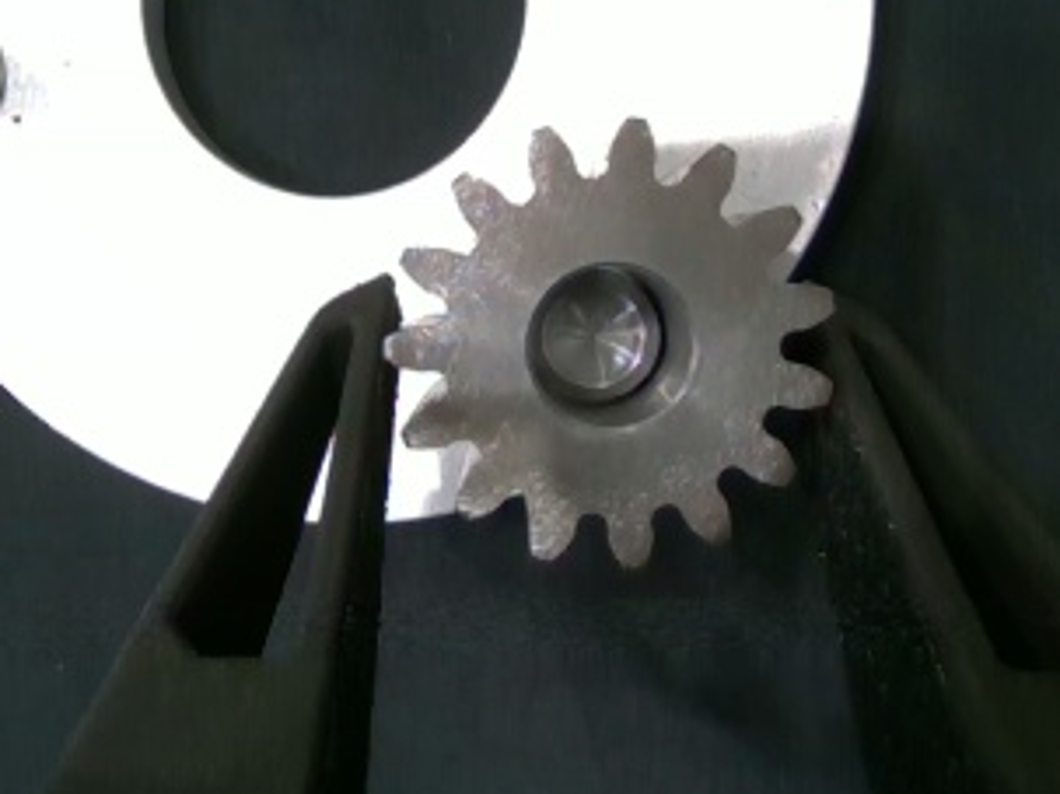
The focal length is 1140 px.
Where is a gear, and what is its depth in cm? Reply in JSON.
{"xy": [624, 306], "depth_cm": 10.9}
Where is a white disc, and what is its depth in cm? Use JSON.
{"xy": [127, 274], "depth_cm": 15.0}
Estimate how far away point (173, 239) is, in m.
0.15
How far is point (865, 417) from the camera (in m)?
0.10
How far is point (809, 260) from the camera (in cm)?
15.1
